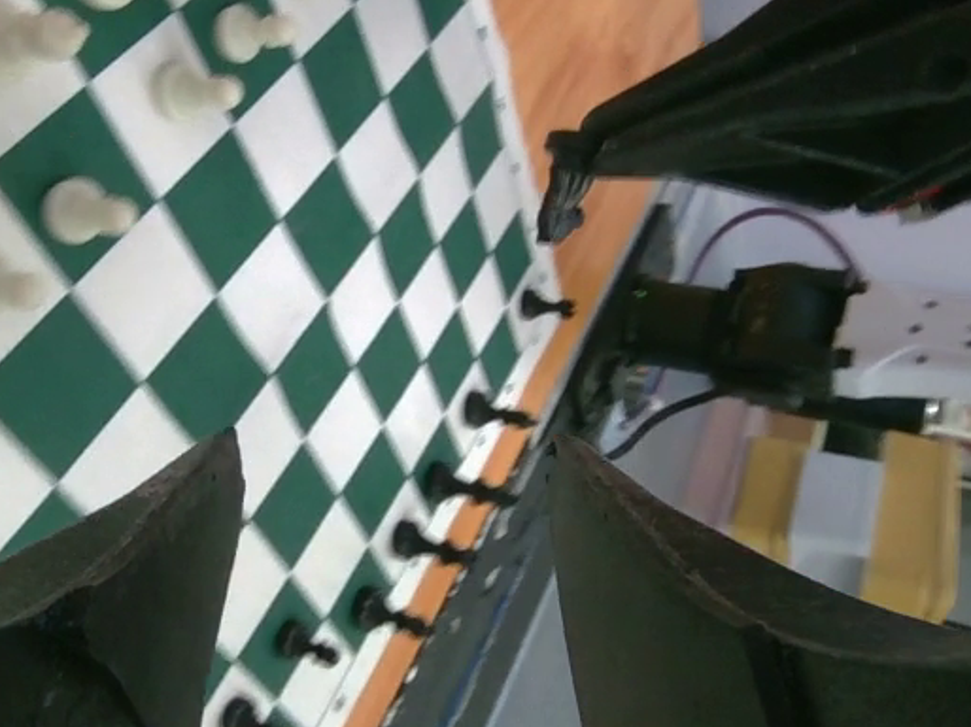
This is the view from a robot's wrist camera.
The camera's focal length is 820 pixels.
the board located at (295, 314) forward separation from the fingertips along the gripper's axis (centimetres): 11.1
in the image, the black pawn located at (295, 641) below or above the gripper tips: below
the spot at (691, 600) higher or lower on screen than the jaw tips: lower
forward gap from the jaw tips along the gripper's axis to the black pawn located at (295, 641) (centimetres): 2.9
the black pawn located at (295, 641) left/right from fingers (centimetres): left by 3.9
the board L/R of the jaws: left
